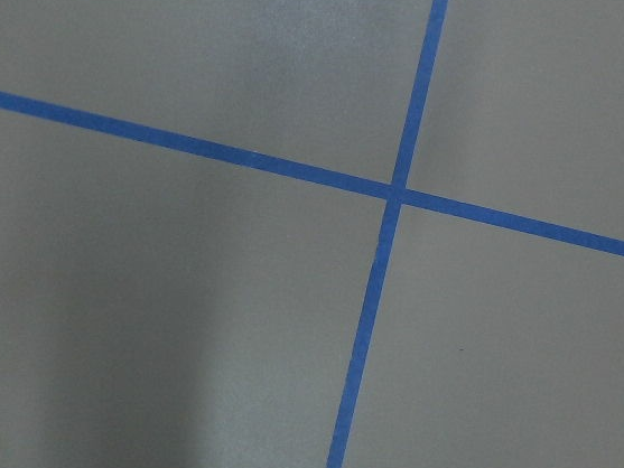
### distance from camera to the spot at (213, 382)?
roughly 32.4 cm

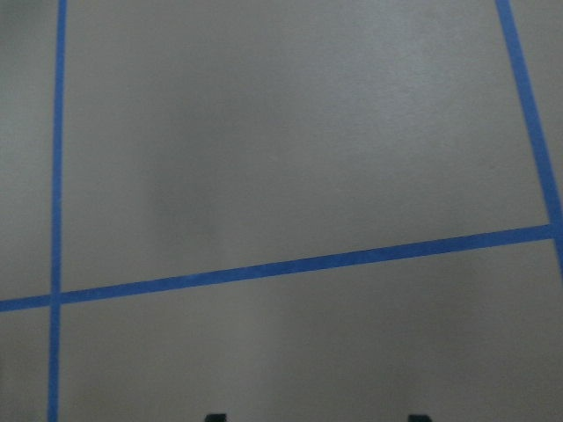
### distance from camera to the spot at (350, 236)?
roughly 30.8 cm

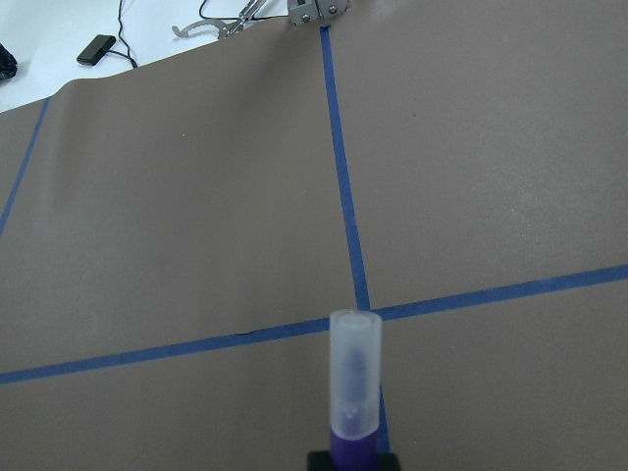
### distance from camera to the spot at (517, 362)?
roughly 28.9 cm

